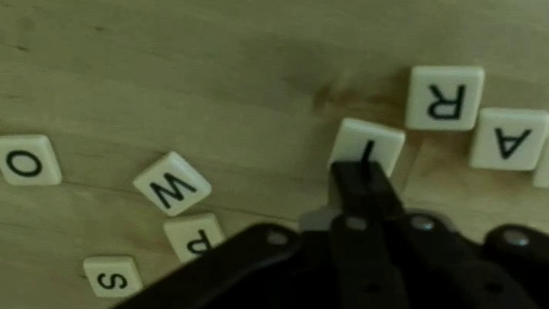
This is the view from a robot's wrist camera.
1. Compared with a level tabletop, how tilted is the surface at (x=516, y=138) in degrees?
About 6°.
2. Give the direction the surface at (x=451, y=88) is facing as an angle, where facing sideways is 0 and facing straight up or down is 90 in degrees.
About 81°.
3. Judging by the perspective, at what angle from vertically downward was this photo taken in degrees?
About 37°.
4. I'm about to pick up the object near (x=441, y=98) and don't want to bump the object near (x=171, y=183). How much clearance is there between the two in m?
About 0.064 m.
